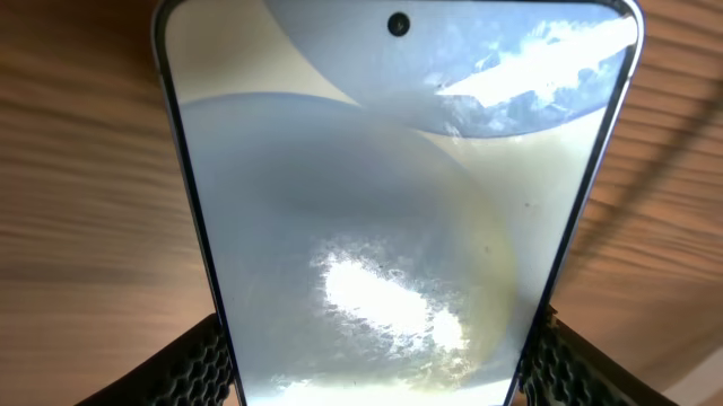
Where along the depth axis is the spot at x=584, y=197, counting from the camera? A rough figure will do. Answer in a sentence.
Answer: The camera is 0.07 m from the spot at x=584, y=197.
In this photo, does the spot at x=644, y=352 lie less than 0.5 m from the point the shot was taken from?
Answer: yep
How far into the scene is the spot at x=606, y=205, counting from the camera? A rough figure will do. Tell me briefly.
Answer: Approximately 0.18 m.
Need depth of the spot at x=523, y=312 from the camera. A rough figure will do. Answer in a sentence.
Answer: Its depth is about 0.08 m.
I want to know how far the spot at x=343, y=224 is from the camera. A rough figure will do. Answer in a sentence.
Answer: Its depth is about 0.07 m.
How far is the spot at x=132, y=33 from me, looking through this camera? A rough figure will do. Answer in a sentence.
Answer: It's roughly 0.09 m from the lens.
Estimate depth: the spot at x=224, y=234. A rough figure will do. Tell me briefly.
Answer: Somewhere near 0.07 m.
